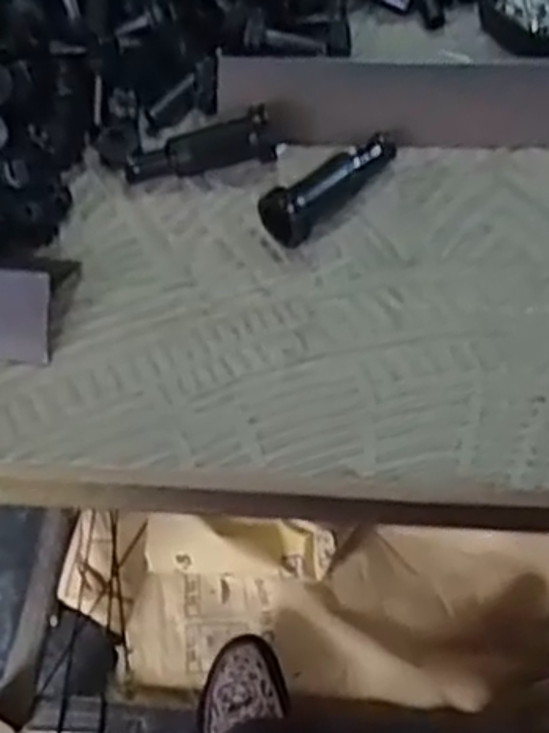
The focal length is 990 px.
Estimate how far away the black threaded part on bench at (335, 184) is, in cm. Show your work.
Opposite edges: (272, 238), (387, 134)
Real size ≈ 6.4 cm
Size in the image = √((387 − 272)² + (238 − 134)²) = 155 px
Depth = focal length × real size ÷ size in the image = 990 × 6.4 ÷ 155 = 40.9 cm
